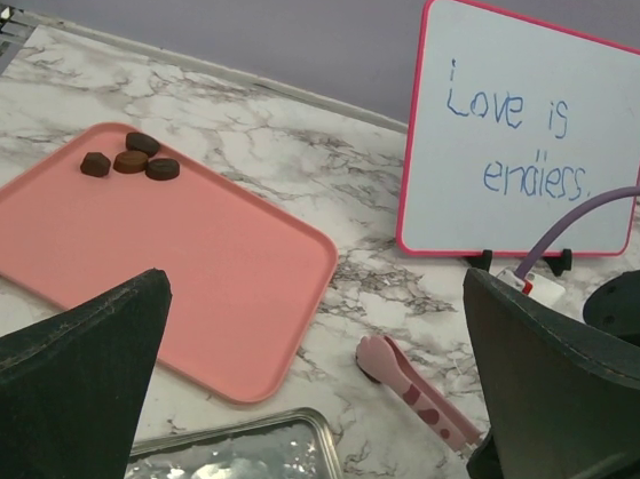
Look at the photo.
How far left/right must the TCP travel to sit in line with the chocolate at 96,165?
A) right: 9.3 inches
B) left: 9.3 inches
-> B)
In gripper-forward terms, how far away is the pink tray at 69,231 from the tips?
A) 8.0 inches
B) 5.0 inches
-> A)
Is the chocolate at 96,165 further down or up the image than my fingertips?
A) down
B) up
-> B)
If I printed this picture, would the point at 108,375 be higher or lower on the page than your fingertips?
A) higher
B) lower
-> B)
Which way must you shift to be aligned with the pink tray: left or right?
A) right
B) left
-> B)
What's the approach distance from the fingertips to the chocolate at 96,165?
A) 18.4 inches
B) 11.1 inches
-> B)
